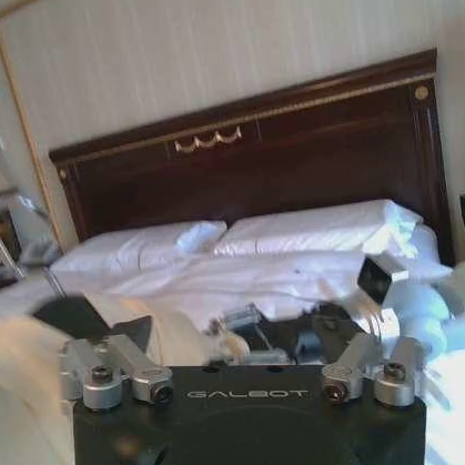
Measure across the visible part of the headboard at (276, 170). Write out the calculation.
Physical size: about 189.3 cm
Opposite edges: (65, 188), (441, 156)
Apparent size = sqrt((441 - 65)^2 + (188 - 156)^2) = 377 px
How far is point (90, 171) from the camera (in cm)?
239.4
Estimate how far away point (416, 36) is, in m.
1.633
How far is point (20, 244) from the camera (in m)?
2.864
